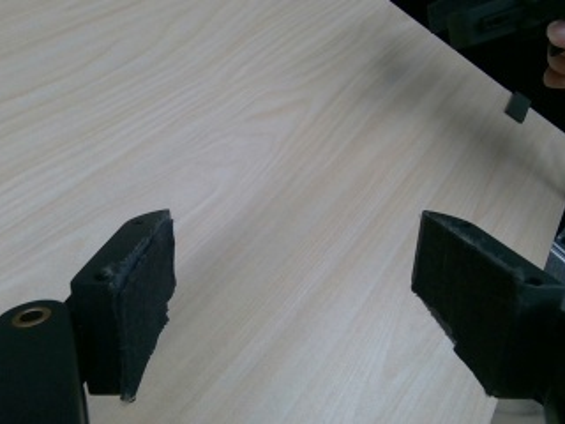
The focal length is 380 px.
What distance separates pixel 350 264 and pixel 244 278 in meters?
0.076

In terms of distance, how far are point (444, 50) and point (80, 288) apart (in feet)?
1.533

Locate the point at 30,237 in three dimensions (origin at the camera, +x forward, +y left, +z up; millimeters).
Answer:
(205, 141, -14)

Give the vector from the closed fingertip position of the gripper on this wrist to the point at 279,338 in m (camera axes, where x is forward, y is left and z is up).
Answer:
(0.112, 0.006, -0.068)

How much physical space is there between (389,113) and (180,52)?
19.0 centimetres

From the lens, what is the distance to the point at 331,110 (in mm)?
330

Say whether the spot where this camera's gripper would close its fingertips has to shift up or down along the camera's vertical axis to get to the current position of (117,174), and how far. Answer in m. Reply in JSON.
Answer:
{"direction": "up", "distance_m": 0.031}

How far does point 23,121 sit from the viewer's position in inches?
9.27

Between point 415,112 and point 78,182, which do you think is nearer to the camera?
point 78,182

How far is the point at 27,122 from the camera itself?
0.772 ft

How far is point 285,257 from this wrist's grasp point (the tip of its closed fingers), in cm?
14.0

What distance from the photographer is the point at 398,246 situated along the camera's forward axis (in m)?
0.285

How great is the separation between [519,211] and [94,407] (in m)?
0.355

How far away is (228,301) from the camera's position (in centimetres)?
22.6

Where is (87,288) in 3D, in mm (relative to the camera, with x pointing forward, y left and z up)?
(65, 34, -13)

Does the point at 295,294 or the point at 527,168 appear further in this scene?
the point at 527,168

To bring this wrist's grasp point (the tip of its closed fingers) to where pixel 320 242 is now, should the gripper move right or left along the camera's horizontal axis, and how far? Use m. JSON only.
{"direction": "right", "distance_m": 0.022}

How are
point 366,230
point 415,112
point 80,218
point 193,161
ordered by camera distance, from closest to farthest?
point 80,218 < point 193,161 < point 366,230 < point 415,112

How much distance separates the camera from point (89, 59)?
27.4 centimetres

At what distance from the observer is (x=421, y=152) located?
34.1 centimetres

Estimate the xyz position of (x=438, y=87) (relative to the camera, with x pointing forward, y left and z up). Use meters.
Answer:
(0.396, -0.158, 0.126)

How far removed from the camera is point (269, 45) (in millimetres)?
346

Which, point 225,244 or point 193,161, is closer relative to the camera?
point 225,244

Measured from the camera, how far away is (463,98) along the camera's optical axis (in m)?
0.401

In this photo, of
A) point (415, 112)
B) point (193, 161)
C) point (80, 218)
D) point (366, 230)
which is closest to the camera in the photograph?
point (80, 218)

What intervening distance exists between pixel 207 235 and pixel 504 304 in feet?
0.622

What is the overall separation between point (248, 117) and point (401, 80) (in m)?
0.177
